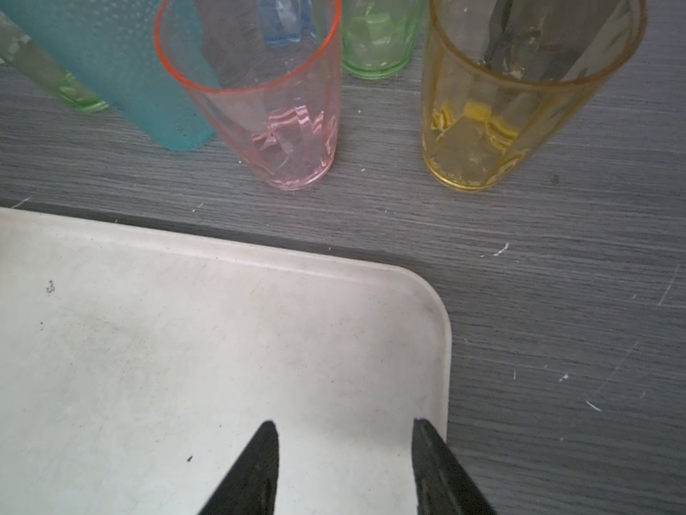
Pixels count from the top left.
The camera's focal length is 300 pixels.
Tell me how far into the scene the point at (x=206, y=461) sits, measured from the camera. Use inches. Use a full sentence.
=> The depth of the point at (x=206, y=461) is 6.5in.
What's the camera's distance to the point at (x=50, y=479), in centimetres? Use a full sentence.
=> In this image, the depth of the point at (x=50, y=479) is roughly 17.2cm.
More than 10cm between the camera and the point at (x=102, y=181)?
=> yep
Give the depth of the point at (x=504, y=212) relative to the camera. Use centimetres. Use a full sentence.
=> In this image, the depth of the point at (x=504, y=212) is roughly 19.0cm.
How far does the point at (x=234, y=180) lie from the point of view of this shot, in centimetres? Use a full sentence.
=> From the lens, the point at (x=234, y=180) is about 21.9cm away.
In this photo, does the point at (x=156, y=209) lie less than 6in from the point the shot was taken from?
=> nope
